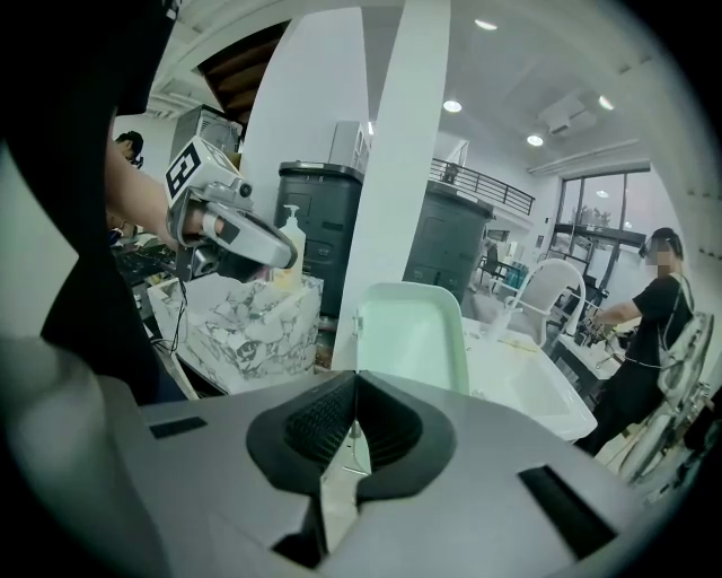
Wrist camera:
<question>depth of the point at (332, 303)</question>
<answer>Relative to the camera, the point at (332, 303) sits at a depth of 1.084m.</answer>
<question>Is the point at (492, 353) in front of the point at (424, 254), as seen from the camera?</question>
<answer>Yes</answer>
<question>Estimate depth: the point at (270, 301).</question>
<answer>The z-distance from the camera to the point at (270, 301) is 0.648m.</answer>
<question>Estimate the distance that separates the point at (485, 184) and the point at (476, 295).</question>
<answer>The straight-line distance between the point at (485, 184) and the point at (476, 295) is 6.120m.</answer>
